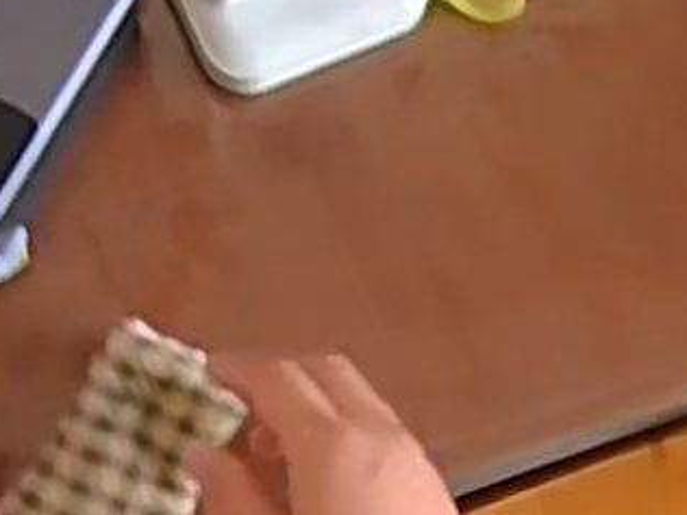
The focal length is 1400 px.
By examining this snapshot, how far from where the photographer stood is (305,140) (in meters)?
0.61

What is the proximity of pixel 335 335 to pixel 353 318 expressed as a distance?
0.01 m

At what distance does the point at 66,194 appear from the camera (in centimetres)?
59.5

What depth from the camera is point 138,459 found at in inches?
21.72

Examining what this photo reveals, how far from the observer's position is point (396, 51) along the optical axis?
0.63 m

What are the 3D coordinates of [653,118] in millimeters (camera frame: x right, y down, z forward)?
(141, -63, 652)

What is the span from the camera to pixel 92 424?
0.55 metres

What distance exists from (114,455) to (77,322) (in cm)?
6.6

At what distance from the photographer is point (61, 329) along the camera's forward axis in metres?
0.58

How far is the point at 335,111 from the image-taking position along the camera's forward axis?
61.8 cm

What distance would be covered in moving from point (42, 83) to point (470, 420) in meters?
0.23

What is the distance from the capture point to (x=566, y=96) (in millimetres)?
641

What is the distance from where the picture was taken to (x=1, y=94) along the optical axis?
557 millimetres

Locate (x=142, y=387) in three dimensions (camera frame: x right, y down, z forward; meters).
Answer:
(-0.081, 0.052, 0.555)

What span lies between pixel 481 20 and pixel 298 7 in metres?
0.09

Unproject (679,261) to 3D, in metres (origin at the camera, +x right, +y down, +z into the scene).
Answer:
(0.152, 0.003, 0.645)

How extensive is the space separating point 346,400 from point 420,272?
154mm

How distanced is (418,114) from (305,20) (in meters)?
0.07
